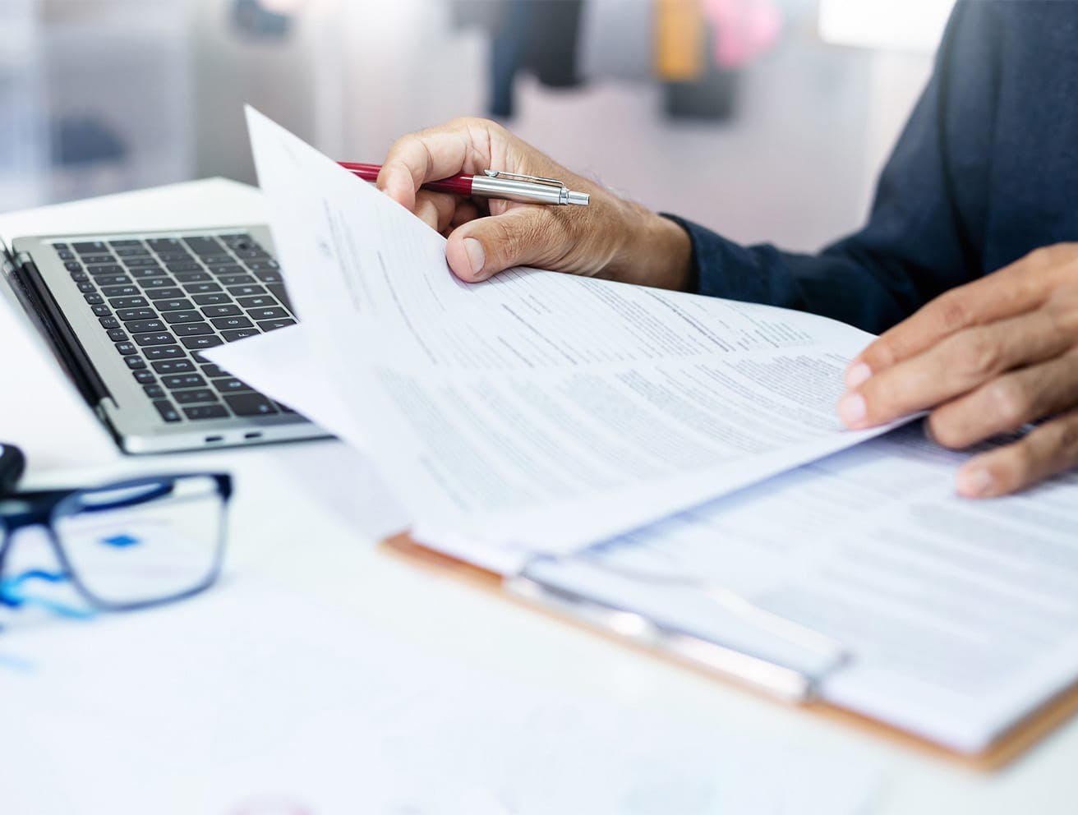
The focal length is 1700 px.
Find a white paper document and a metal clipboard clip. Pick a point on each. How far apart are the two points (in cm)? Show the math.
White paper document: pixel (536, 374), depth ≈ 69.0 cm
Metal clipboard clip: pixel (686, 639), depth ≈ 55.8 cm
Offset in the image plane ≈ 10.2 cm
Depth offset = 69.0 - 55.8 = 13.2 cm
Straight-line distance = √(offset in the image plane² + depth offset²) = √(10.2² + 13.2²) = 16.7 cm
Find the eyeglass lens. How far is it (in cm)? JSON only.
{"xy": [144, 538], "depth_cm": 61.5}
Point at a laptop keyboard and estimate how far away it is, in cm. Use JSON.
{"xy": [183, 314], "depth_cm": 78.9}
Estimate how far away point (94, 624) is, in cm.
57.3
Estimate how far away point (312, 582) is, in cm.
60.1
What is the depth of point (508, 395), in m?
0.666
